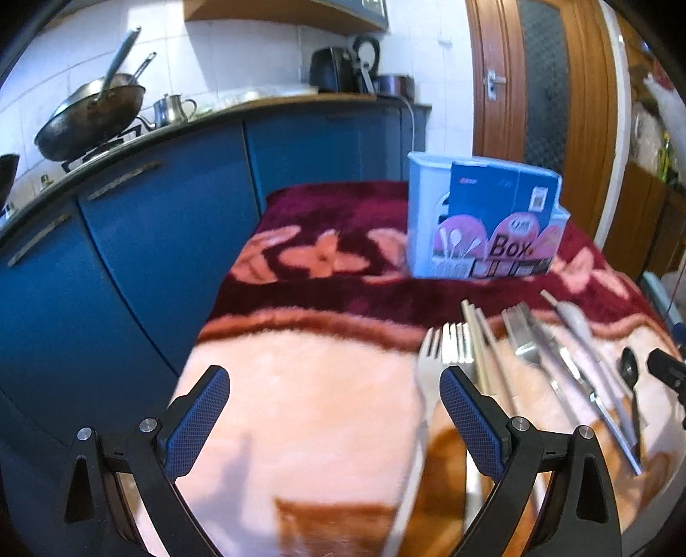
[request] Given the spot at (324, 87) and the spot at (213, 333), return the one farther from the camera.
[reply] The spot at (324, 87)
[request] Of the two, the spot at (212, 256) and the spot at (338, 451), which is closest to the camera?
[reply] The spot at (338, 451)
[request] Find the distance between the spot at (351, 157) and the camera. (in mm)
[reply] 831 mm
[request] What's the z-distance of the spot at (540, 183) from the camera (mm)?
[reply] 174 mm
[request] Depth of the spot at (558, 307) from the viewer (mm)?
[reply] 192 mm
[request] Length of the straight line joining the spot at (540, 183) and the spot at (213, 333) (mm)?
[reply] 329 mm
